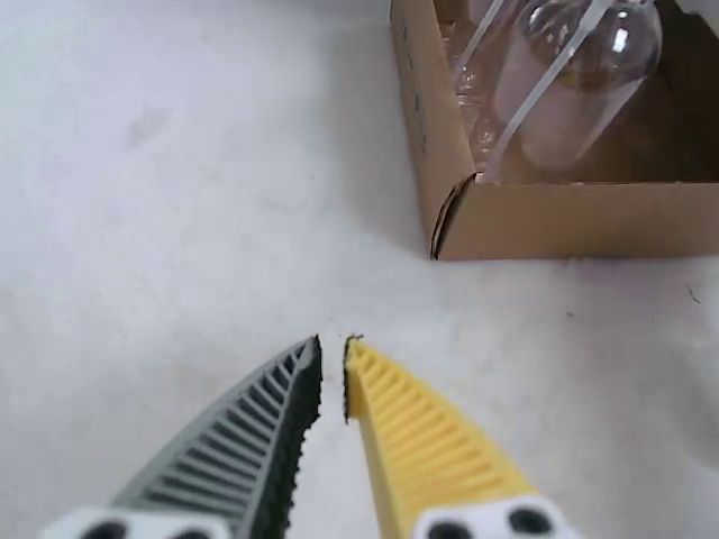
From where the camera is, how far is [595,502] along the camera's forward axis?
0.17 m

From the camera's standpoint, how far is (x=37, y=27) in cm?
27.9

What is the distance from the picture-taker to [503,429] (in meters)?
0.18

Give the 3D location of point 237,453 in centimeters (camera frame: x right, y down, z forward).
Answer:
(-2.1, 3.2, 8.8)

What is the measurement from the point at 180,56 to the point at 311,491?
0.23m

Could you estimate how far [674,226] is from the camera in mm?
200

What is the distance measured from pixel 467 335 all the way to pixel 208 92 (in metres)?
0.18

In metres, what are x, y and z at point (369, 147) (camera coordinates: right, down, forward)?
(0.004, -0.061, 0.250)

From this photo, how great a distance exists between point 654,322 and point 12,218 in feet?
0.88

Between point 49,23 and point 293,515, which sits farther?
point 49,23

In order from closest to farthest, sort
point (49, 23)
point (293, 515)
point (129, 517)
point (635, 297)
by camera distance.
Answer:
point (129, 517) < point (293, 515) < point (635, 297) < point (49, 23)

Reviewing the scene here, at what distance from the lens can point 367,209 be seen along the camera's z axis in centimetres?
22.9

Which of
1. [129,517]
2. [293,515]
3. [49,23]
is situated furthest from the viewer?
[49,23]

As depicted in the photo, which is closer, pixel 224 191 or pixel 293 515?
pixel 293 515

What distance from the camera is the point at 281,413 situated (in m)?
0.10

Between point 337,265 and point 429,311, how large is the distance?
4.2cm

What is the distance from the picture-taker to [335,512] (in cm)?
16.1

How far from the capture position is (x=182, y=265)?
20.5cm

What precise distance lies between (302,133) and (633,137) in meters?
0.17

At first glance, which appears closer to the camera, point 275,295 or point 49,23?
point 275,295

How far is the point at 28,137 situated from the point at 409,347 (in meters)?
0.20

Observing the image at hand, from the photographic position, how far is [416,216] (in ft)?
0.75

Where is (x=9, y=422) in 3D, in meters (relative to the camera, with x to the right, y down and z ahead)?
(-0.116, 0.050, 0.168)
